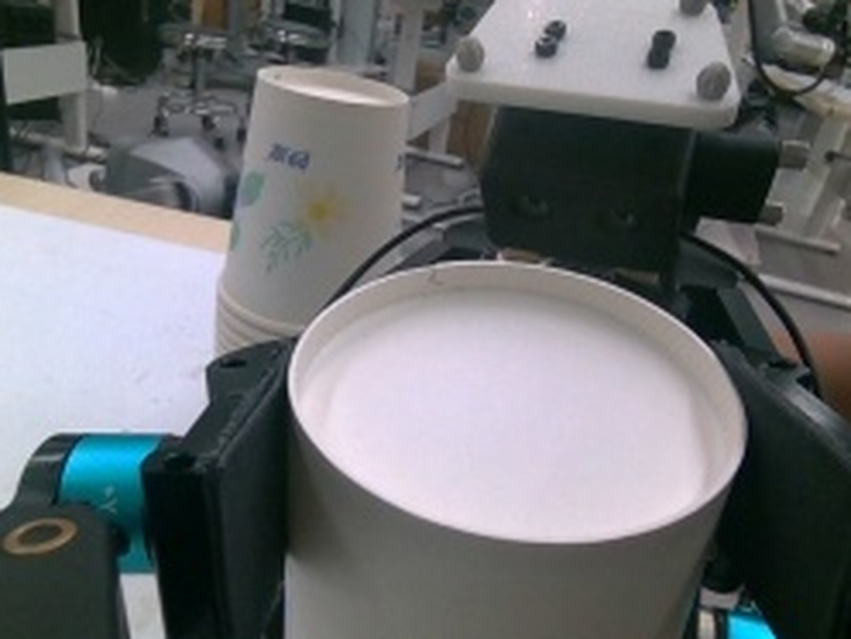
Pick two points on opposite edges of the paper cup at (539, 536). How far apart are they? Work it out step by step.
True size ≈ 4.3 cm
Edge pixels: (292, 529), (707, 541)
Size in the image = sqrt((707 - 292)^2 + (541 - 529)^2) = 415 px
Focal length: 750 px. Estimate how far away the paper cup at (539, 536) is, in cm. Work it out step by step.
Distance = focal length * true size / size in the image = 750 * 4.3 / 415 = 7.8 cm
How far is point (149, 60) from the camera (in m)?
3.364
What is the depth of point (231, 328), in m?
0.283
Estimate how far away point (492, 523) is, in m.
0.069
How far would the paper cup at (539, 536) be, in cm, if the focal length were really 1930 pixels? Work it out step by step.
Distance = focal length * true size / size in the image = 1930 * 4.3 / 415 = 20.0 cm
